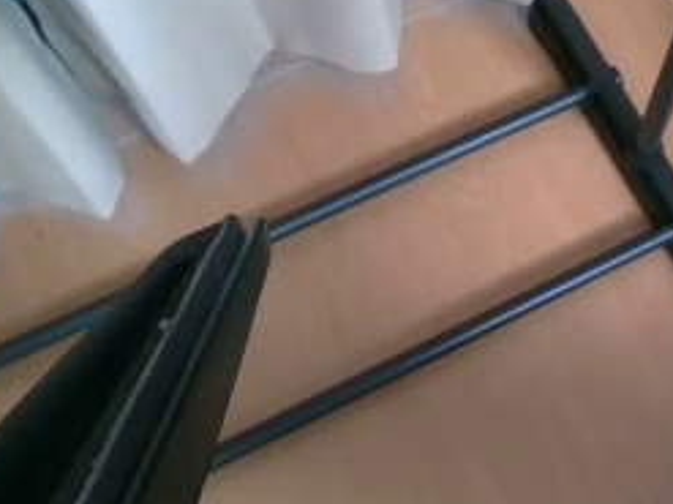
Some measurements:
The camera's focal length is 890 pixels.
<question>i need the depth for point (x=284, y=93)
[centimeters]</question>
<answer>The camera is separated from point (x=284, y=93) by 90.1 centimeters.</answer>
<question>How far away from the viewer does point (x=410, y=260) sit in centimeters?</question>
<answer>Point (x=410, y=260) sits 82.5 centimeters from the camera.</answer>
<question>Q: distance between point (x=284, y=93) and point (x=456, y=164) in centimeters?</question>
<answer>The segment joining point (x=284, y=93) and point (x=456, y=164) has a length of 18.2 centimeters.</answer>
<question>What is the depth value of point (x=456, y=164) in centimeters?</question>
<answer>The range from the camera to point (x=456, y=164) is 85.5 centimeters.</answer>
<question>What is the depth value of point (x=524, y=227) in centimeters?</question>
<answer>Point (x=524, y=227) appears at a camera distance of 82.1 centimeters.</answer>
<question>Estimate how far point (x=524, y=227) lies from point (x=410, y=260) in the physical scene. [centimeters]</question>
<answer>Measured in 3D, the distance from point (x=410, y=260) to point (x=524, y=227) is 11.1 centimeters.</answer>
